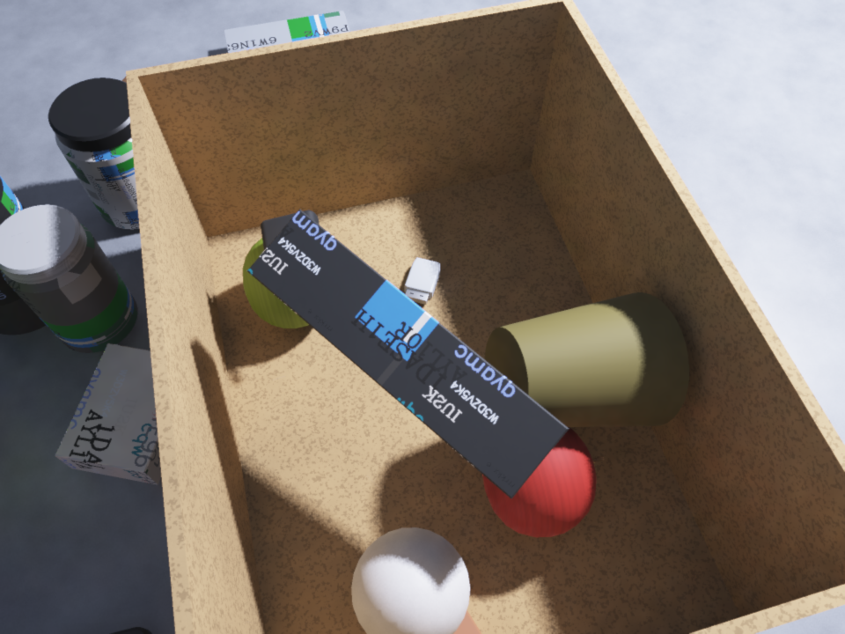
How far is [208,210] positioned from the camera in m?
0.558

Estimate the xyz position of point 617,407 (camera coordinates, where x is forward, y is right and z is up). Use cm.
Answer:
(40.4, 11.3, -5.2)

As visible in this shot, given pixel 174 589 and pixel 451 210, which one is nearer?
pixel 174 589

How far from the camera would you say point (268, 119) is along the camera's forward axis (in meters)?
0.498

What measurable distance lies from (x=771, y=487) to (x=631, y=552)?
11.7 centimetres

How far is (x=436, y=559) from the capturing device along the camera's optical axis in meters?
0.377

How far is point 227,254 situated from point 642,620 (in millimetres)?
407

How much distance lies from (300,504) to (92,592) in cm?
13.9

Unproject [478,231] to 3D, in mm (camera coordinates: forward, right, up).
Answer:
(588, 47, 72)

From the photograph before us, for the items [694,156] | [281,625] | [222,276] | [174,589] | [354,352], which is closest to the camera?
[174,589]

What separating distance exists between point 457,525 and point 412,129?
0.297 metres

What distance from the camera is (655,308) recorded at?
1.369ft

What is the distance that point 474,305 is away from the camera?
0.551 m

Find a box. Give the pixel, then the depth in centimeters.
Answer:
(408, 354), 36.2 centimeters

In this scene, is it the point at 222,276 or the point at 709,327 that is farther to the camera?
the point at 222,276

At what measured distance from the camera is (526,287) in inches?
22.04

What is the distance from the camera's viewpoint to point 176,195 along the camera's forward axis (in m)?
0.481

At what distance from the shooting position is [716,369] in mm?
396
